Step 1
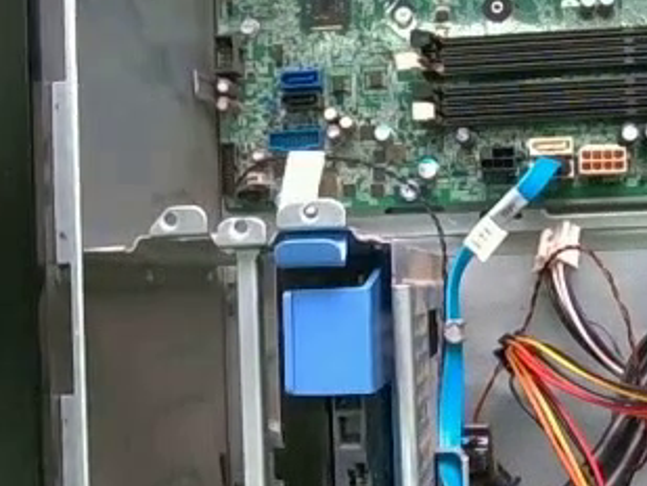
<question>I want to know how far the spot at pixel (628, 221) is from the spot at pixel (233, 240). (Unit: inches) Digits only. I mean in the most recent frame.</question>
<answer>7.4</answer>
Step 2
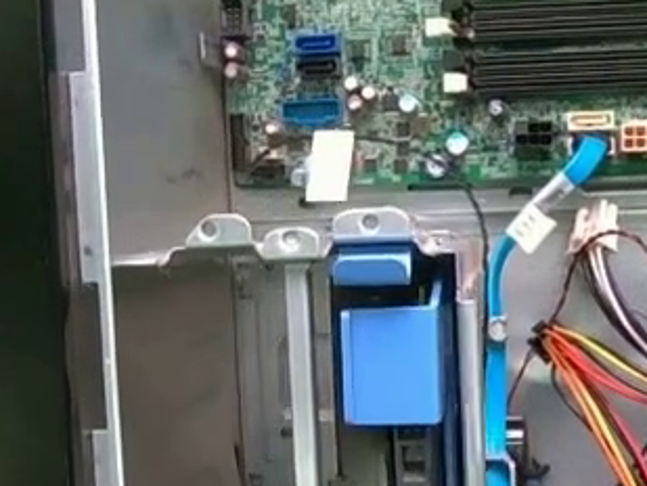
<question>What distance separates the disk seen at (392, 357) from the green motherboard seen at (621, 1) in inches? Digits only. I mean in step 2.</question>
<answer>7.4</answer>
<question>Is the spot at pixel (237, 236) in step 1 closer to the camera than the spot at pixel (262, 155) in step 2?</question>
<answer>yep</answer>
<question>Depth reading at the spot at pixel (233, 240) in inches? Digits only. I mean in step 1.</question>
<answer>8.4</answer>
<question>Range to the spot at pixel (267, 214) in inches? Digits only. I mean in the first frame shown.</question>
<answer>14.1</answer>
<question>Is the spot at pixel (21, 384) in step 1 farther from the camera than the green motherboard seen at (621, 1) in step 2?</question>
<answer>nope</answer>
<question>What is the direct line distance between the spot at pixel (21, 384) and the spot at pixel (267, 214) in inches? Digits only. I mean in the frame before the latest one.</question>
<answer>6.5</answer>
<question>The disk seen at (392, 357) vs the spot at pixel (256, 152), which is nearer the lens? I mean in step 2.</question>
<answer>disk seen at (392, 357)</answer>
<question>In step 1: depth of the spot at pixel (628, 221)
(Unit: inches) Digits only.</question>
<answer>13.0</answer>
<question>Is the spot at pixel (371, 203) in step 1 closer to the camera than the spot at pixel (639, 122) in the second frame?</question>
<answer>nope</answer>
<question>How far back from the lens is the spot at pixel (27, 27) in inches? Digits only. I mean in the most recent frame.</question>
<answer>7.1</answer>
